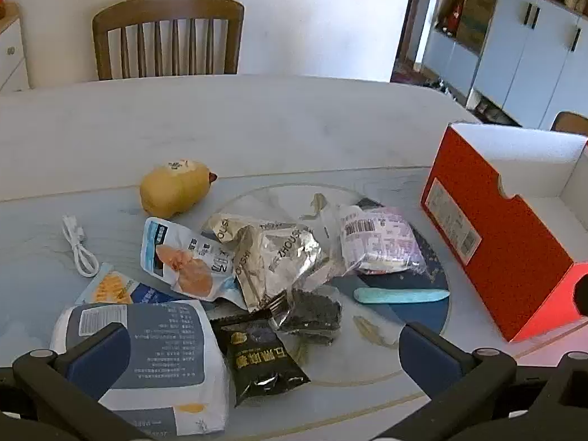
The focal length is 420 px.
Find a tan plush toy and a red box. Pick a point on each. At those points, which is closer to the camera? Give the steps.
Tan plush toy: pixel (171, 188), depth ≈ 39.2 cm
Red box: pixel (556, 216), depth ≈ 49.4 cm
Compare the depths: 39.2 < 49.4
Answer: tan plush toy
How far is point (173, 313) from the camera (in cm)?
26.3
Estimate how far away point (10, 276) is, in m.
0.34
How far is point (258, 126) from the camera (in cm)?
57.5
